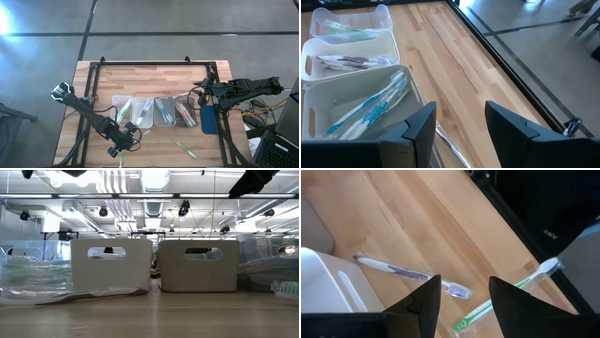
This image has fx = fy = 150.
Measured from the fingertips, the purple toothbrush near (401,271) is 6 inches away.
